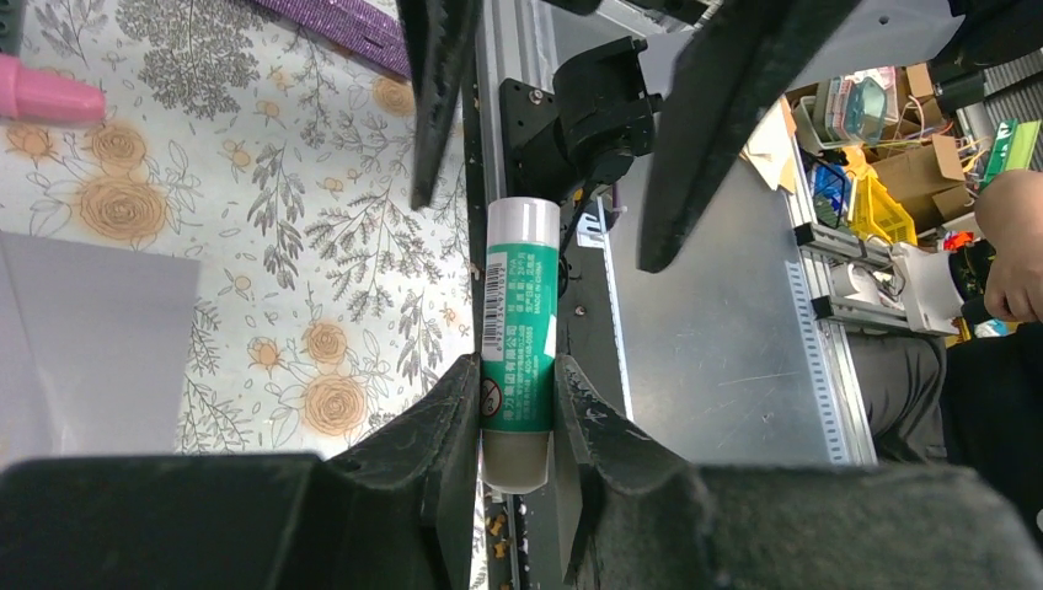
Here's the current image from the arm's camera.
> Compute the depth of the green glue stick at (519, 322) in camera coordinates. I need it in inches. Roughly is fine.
5
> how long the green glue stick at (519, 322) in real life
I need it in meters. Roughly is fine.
0.07
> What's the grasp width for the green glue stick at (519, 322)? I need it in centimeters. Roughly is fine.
2
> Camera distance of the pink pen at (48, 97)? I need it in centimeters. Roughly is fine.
29
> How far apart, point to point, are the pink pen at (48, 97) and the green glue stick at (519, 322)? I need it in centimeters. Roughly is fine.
32
